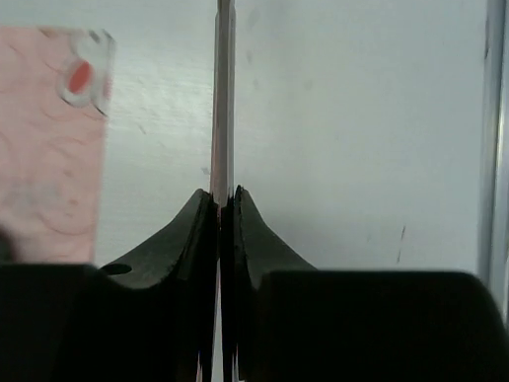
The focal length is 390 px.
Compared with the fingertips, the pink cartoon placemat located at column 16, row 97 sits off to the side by 14.6 cm to the left.
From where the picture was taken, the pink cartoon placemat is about 26.1 cm away.
